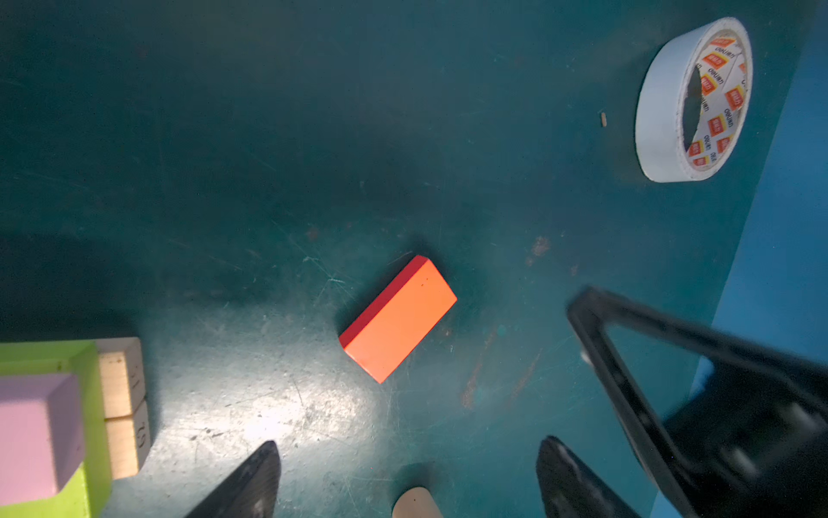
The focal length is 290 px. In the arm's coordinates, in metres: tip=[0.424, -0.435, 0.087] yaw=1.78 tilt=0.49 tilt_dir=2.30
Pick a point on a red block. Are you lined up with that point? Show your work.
Red block: at (392, 326)
Going straight down, the gripper lands at: (358, 363)
Offset right in the picture ≈ 0.019 m
Offset up in the picture ≈ 0.015 m
Picture right, in the arm's axes = (cos(yaw), sin(yaw)) = (cos(1.78), sin(1.78)) = (-0.208, 0.978)
Picture up, in the arm's axes = (-sin(yaw), cos(yaw)) = (-0.978, -0.208)
Move = offset right * picture right + offset up * picture up = 0.019 * (-0.208, 0.978) + 0.015 * (-0.978, -0.208) = (-0.019, 0.015) m
Goal = tip + move = (0.424, -0.435) + (-0.019, 0.015) = (0.405, -0.420) m
Length of the move = sqrt((-0.019)^2 + 0.015^2) = 0.024 m
Lined up (within 0.02 m)? 0.024 >= 0.02, so no
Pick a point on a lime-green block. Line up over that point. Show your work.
Lime-green block: at (79, 495)
Going straight down, the gripper lands at: (358, 363)
Offset right in the picture ≈ -0.101 m
Offset up in the picture ≈ -0.019 m
Picture right, in the arm's axes = (cos(yaw), sin(yaw)) = (cos(1.78), sin(1.78)) = (-0.208, 0.978)
Picture up, in the arm's axes = (-sin(yaw), cos(yaw)) = (-0.978, -0.208)
Move = offset right * picture right + offset up * picture up = -0.101 * (-0.208, 0.978) + (-0.019) * (-0.978, -0.208) = (0.040, -0.095) m
Goal = tip + move = (0.424, -0.435) + (0.040, -0.095) = (0.464, -0.530) m
Length of the move = sqrt(0.040^2 + (-0.095)^2) = 0.103 m
Lined up to begin with (within 0.02 m)? 0.103 >= 0.02, so no
